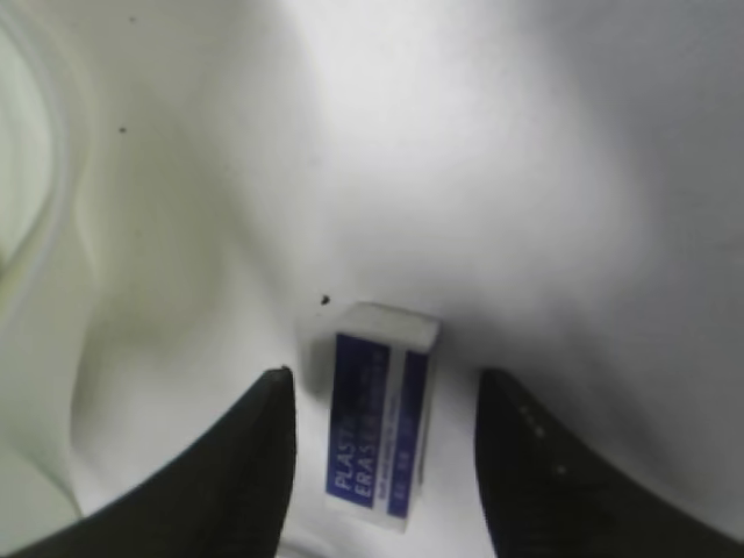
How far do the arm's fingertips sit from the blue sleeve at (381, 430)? approx. 0.8 centimeters
